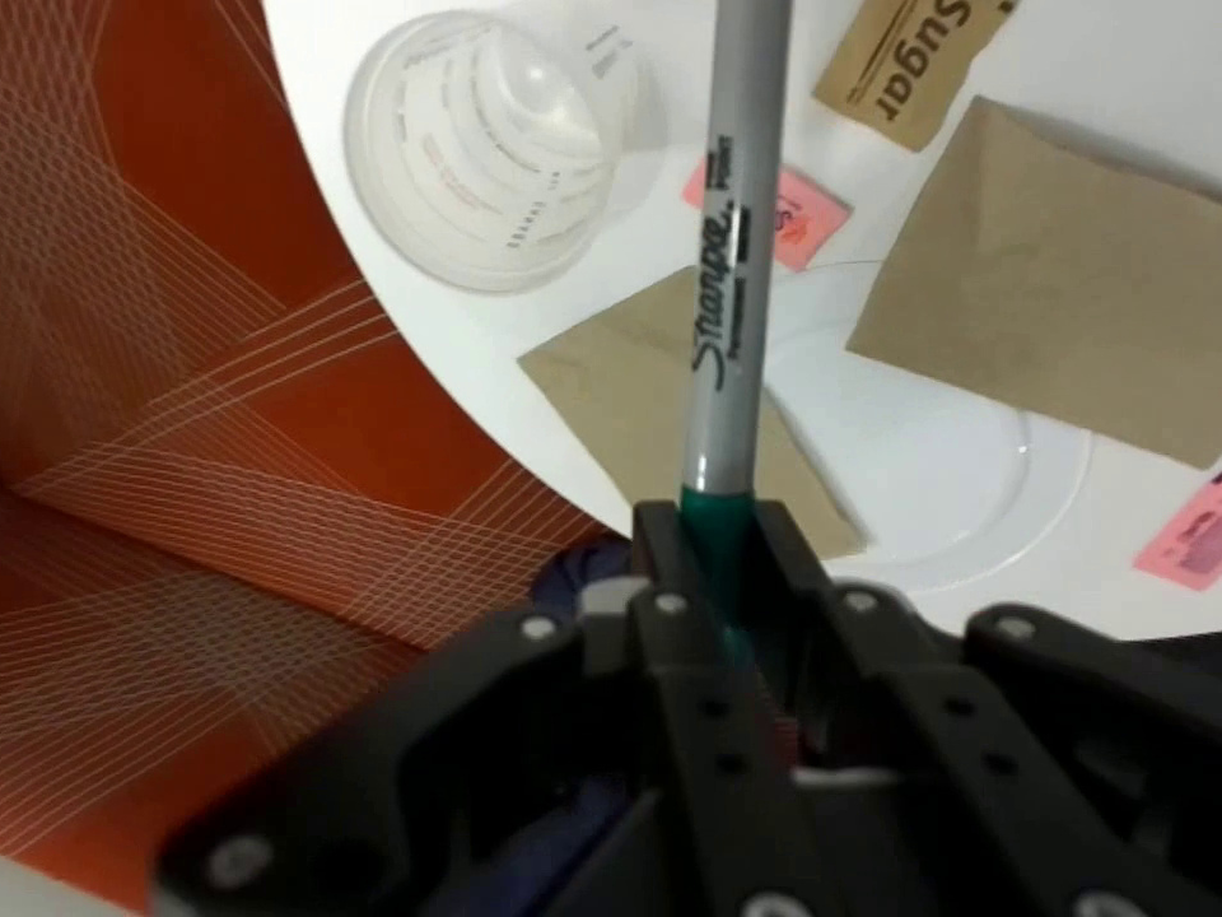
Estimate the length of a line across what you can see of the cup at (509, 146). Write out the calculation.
Real size ≈ 9.4 cm
Edge pixels: (346, 146), (623, 146)
Size in the image = 623 - 346 = 277 px
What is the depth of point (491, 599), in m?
0.98
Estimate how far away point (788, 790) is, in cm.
8.6
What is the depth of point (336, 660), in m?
1.10
